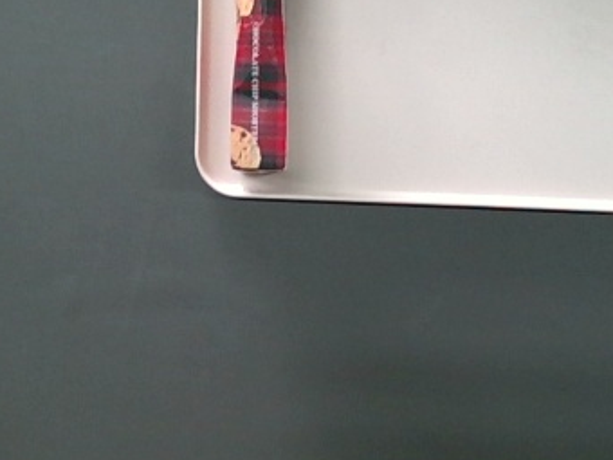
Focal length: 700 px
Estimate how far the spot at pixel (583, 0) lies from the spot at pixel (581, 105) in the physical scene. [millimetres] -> Roughly 81 mm.
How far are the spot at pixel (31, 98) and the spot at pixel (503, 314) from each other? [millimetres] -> Roughly 425 mm.
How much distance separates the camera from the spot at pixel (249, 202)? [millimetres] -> Roughly 573 mm.
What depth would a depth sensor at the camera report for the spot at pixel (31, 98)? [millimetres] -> Roughly 571 mm.
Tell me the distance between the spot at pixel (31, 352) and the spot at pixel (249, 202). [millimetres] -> Roughly 226 mm.
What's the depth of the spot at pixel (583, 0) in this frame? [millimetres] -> Roughly 554 mm.
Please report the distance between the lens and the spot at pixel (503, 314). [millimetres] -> Roughly 575 mm.
